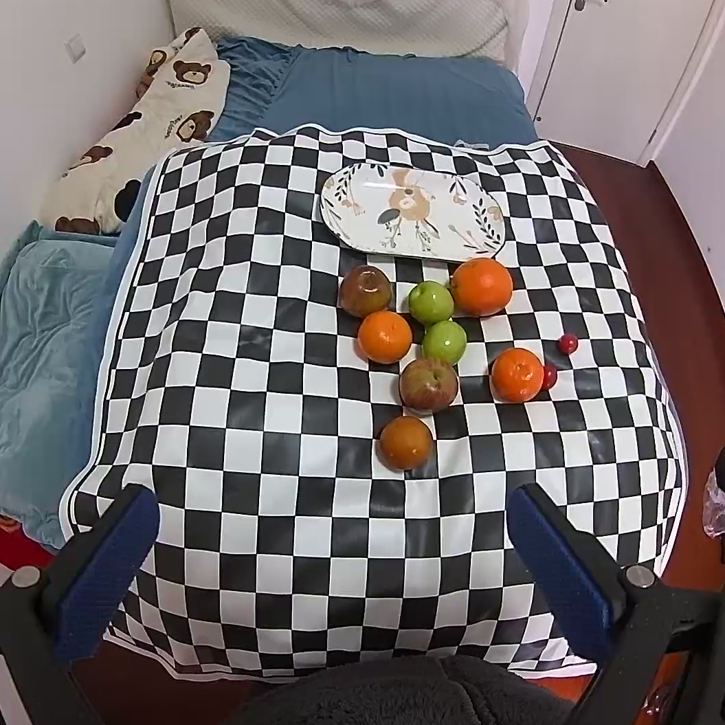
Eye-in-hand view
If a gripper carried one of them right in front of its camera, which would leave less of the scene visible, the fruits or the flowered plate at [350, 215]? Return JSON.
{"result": "the flowered plate"}

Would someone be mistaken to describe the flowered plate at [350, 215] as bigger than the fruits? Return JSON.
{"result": "no"}

